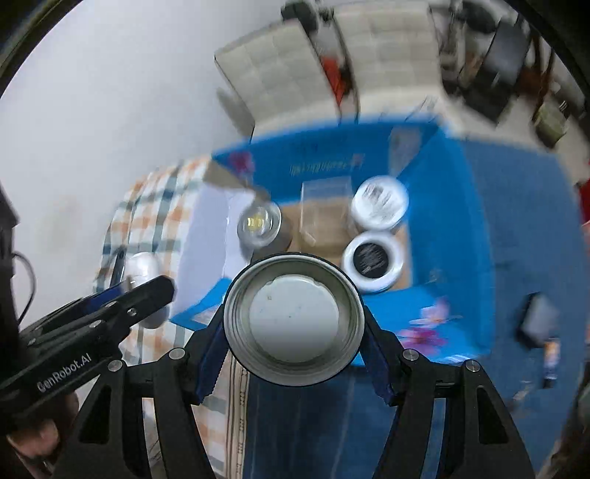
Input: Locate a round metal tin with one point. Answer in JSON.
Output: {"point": [293, 319]}
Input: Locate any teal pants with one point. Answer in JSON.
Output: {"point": null}
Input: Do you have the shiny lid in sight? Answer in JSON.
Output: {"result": true}
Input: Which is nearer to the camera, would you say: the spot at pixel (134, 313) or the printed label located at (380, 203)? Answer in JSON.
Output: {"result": "spot at pixel (134, 313)"}
